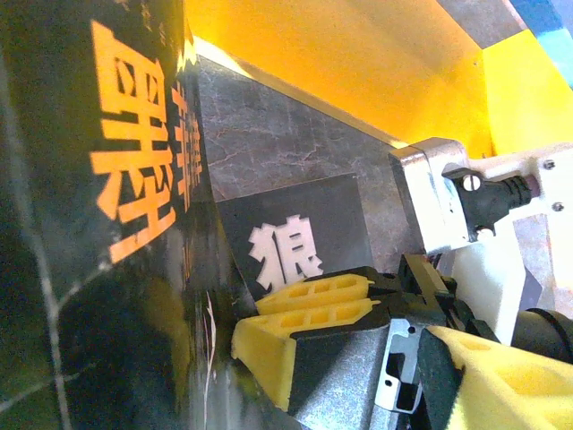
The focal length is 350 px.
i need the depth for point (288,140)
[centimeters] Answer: 24.0 cm
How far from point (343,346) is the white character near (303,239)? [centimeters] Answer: 9.2 cm
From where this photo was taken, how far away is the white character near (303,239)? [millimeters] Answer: 214 mm
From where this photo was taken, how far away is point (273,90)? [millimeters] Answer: 237 mm
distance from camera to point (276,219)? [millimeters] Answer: 203 mm
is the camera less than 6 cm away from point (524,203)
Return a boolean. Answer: false
